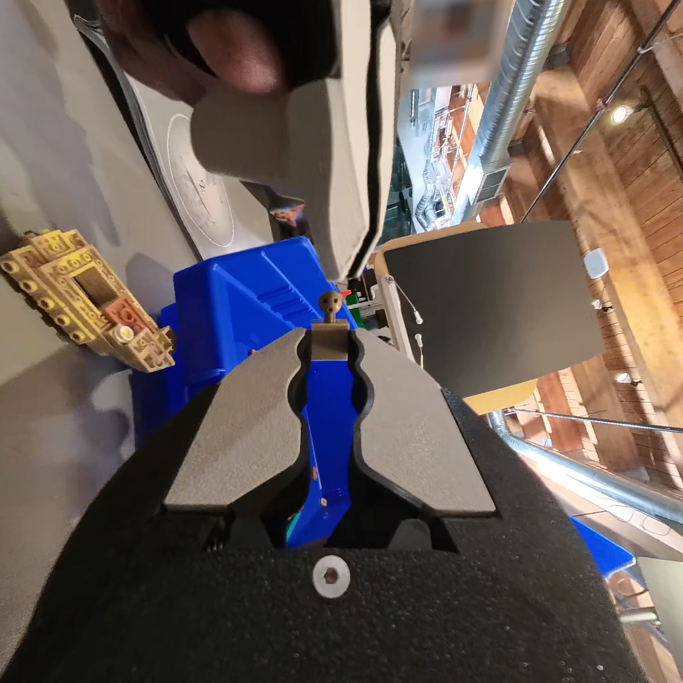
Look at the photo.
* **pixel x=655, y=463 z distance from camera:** 3.53 metres
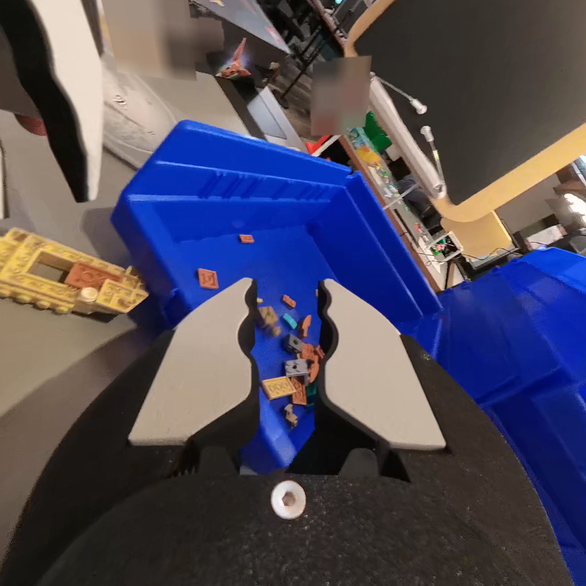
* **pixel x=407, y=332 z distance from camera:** 0.34 metres
